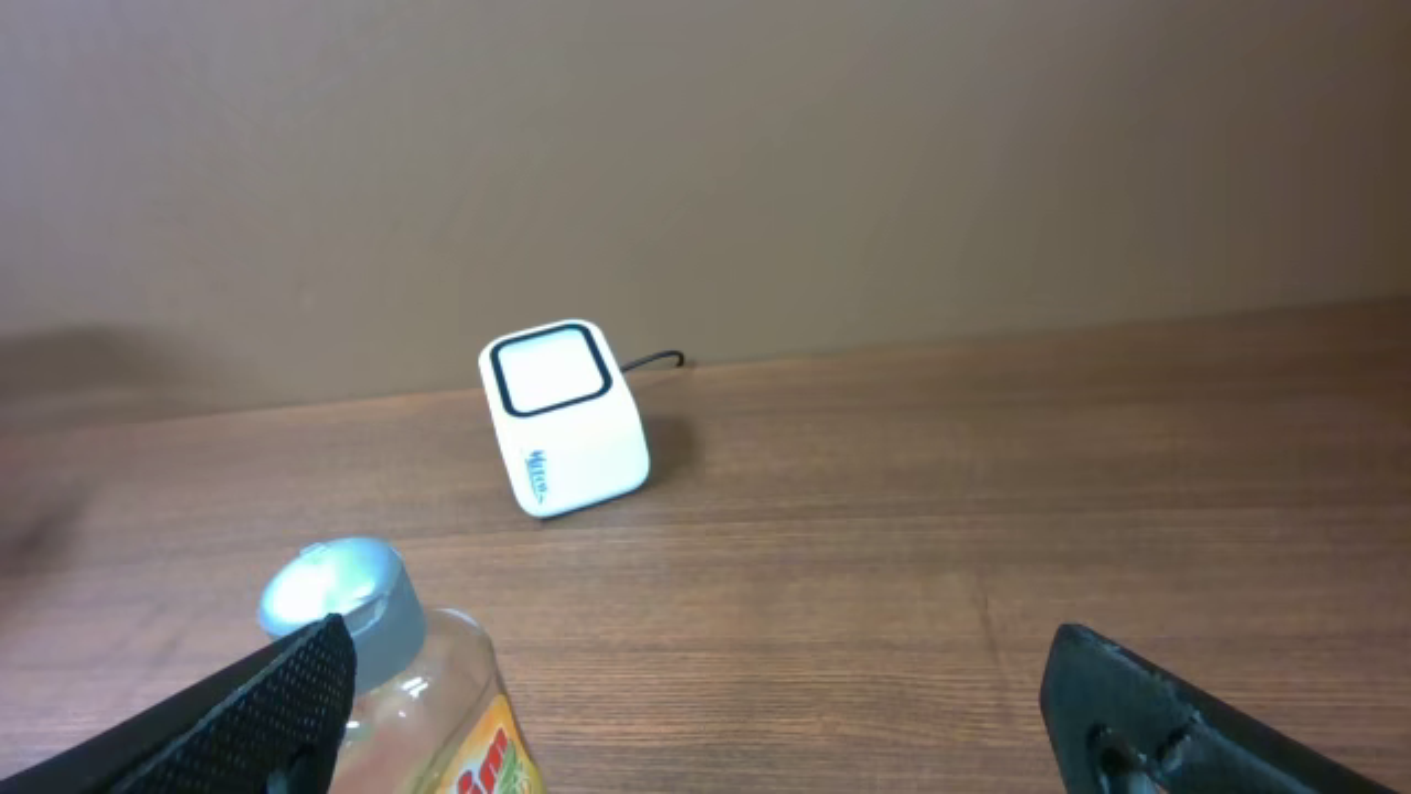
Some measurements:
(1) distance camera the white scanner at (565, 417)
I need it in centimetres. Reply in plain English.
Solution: 45.2cm, roughly.
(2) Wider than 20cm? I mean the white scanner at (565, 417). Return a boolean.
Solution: False
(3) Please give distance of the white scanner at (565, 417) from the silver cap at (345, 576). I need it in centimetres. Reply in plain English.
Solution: Around 29.3cm.
